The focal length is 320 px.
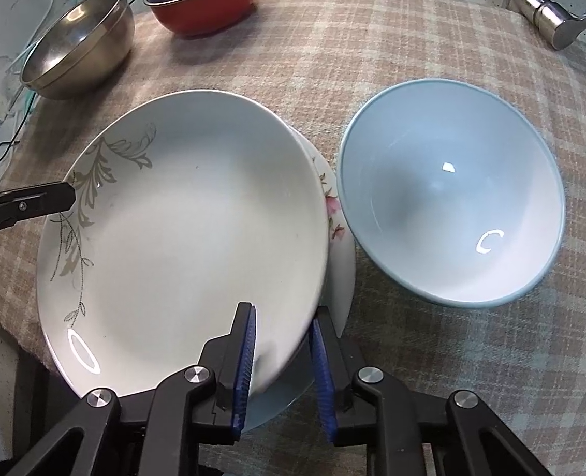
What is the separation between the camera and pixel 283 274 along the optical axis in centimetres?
13.4

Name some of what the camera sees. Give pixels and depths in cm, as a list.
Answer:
- steel bowl (82,46): 19.8 cm
- checked tablecloth (431,35): 21.3 cm
- pale blue bowl (452,196): 15.6 cm

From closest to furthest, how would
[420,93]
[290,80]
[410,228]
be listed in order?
[420,93] < [410,228] < [290,80]

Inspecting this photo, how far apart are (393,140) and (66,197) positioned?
0.640 ft

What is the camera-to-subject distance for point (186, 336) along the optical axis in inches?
5.97

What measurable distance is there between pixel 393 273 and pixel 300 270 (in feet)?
0.118

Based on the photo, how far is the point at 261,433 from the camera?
157 millimetres

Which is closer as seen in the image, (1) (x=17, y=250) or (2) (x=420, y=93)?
(2) (x=420, y=93)

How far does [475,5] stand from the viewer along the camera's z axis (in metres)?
0.219

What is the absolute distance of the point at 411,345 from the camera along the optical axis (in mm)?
157

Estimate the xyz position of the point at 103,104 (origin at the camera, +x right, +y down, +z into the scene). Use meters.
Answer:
(-0.189, -0.135, 0.259)

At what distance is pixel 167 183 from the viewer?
18.1cm

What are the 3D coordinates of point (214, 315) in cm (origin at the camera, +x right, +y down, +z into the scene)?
(-3.8, 3.9, 15.1)

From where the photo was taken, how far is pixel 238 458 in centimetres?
15.4

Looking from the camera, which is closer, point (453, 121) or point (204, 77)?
point (453, 121)

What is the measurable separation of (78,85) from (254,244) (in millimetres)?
257

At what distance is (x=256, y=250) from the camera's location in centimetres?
15.0

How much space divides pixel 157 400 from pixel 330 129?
185 millimetres
